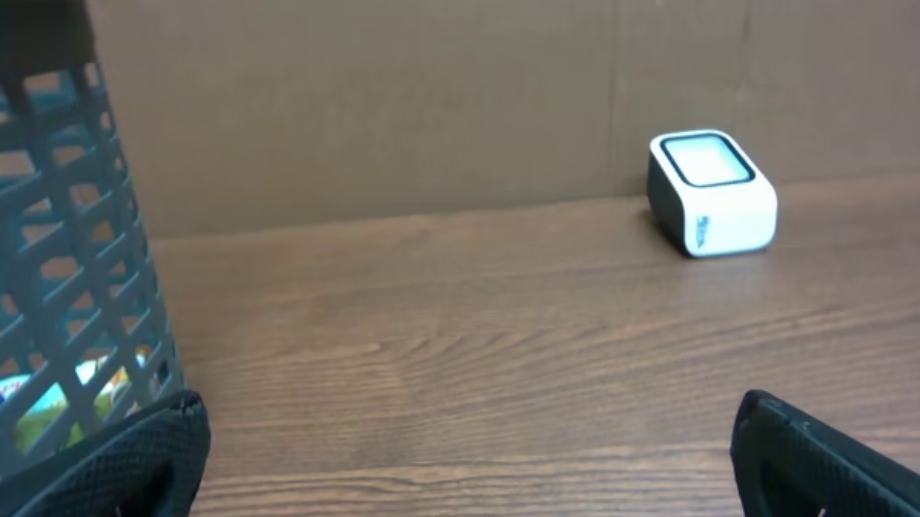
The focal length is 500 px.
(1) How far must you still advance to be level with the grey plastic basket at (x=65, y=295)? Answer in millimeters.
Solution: 106 millimeters or so.
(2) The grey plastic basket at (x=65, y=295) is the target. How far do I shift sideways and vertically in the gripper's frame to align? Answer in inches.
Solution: It's 6.6 inches left and 1.6 inches down in the gripper's frame.
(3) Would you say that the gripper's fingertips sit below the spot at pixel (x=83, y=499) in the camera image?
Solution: No.
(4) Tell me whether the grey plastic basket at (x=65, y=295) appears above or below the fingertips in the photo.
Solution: The grey plastic basket at (x=65, y=295) appears above the fingertips in the photo.
